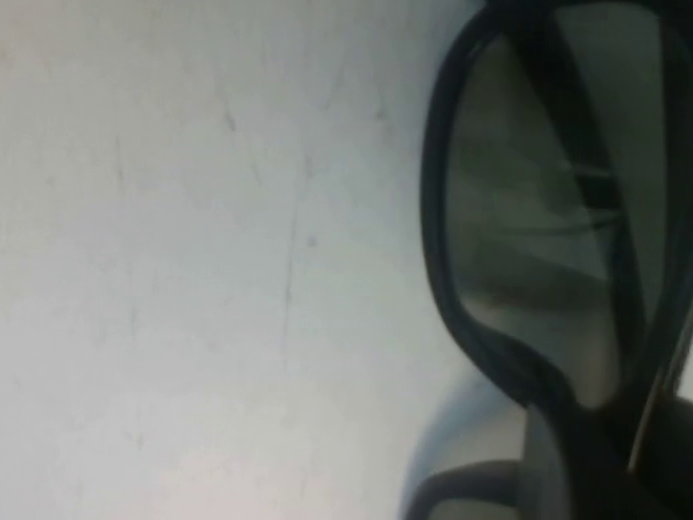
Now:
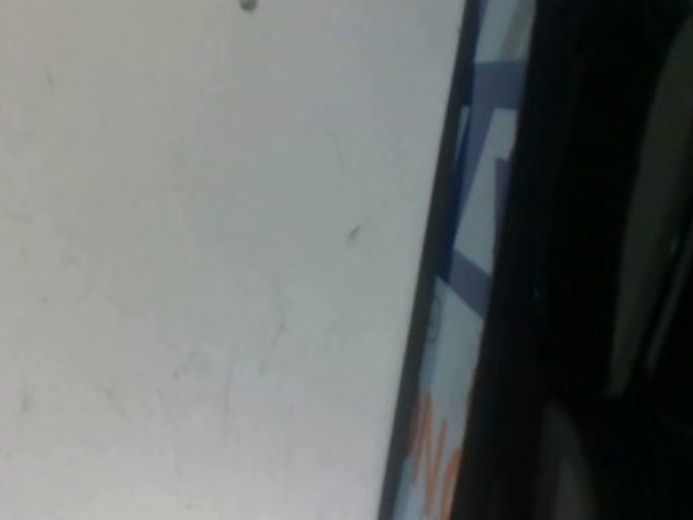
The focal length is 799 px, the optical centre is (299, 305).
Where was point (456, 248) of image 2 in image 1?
out of view
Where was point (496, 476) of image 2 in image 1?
out of view
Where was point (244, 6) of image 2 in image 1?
out of view
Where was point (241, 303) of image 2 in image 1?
out of view
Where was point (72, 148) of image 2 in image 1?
out of view
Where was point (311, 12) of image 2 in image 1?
out of view
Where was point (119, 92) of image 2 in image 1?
out of view
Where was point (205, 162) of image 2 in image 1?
out of view
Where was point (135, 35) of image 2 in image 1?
out of view
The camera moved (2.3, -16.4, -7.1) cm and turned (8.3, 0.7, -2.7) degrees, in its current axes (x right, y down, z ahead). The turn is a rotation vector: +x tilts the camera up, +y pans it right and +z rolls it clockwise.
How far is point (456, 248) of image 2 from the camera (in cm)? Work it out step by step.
In image 1: out of view, so can't triangulate
Depth ≈ 14.8 cm
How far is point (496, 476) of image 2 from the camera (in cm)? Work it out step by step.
In image 1: out of view, so can't triangulate
Depth ≈ 13.8 cm
